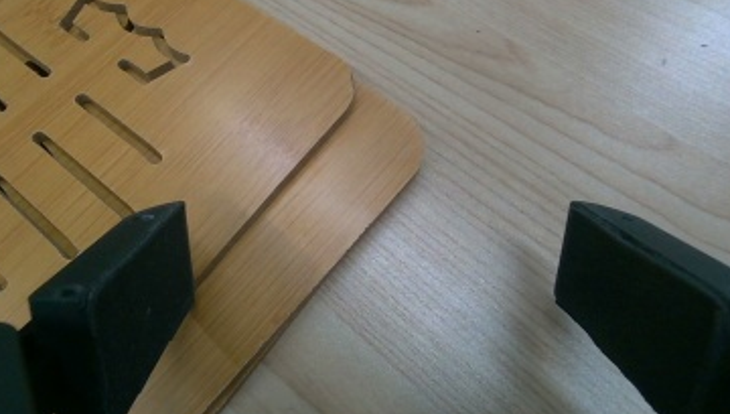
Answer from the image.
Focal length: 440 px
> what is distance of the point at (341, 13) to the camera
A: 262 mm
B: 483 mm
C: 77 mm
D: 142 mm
D
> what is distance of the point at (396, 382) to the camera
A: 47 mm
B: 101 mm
B
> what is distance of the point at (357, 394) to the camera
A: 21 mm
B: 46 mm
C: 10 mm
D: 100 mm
D
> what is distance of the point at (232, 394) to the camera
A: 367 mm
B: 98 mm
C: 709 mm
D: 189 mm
B
